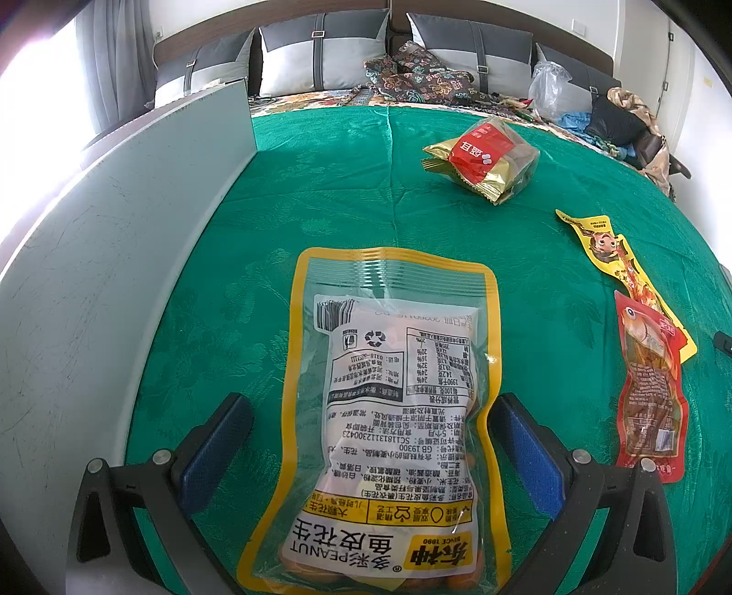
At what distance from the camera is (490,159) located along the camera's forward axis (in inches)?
6.85

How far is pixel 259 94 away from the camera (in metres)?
0.872

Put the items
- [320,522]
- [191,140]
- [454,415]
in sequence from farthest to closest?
[191,140] → [454,415] → [320,522]

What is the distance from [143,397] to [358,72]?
3.991ft

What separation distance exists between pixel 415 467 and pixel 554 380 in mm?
89

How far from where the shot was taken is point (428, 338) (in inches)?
4.02

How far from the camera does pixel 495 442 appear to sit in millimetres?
101

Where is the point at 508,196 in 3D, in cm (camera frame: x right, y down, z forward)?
(11.5, -9.7, 19.7)

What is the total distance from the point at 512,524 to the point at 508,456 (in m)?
0.032

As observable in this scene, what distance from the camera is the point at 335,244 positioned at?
0.562 feet

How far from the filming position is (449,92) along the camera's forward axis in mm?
676

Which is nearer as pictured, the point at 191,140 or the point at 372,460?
the point at 372,460

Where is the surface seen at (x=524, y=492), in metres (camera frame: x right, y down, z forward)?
(0.064, 0.073, 0.086)

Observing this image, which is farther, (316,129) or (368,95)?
(368,95)

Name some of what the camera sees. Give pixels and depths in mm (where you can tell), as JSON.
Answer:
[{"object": "pale panel", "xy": [115, 274]}, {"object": "green tablecloth", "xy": [320, 197], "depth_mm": 207}]

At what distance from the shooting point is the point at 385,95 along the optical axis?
0.700 metres

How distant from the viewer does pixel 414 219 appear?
0.188m

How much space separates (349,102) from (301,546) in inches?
37.33
